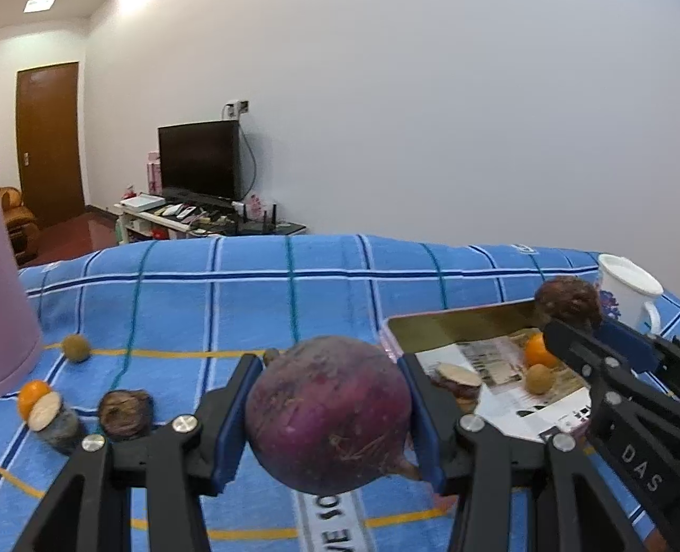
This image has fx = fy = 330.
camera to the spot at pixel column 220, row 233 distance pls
142.7cm

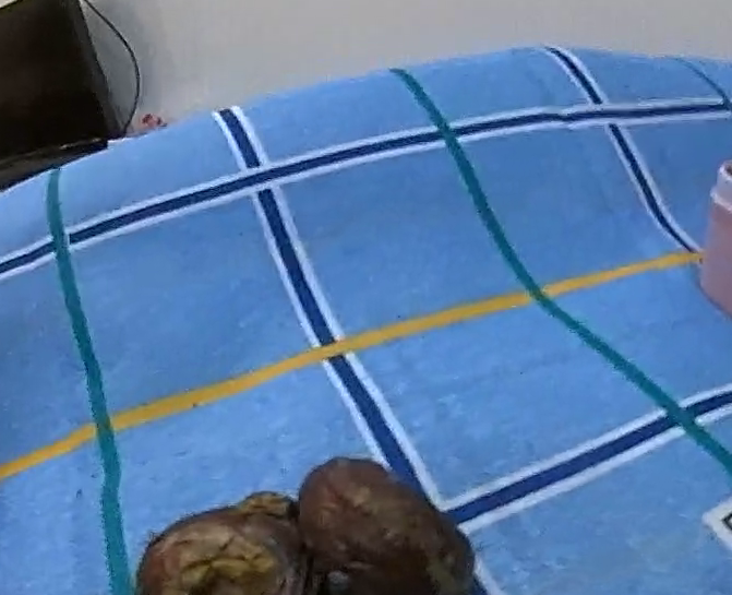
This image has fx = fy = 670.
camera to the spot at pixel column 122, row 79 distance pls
159.1cm

